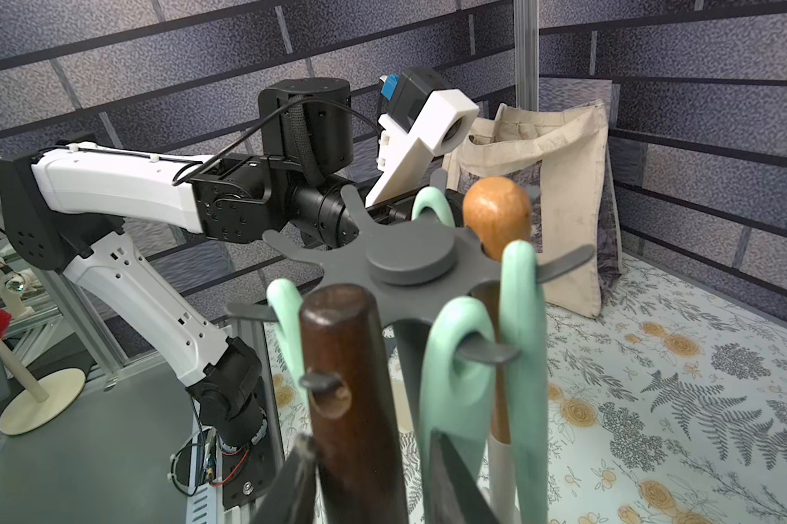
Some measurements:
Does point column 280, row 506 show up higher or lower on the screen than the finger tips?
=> Lower
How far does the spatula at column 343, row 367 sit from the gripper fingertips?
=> About 3cm
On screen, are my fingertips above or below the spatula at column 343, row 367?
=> Below
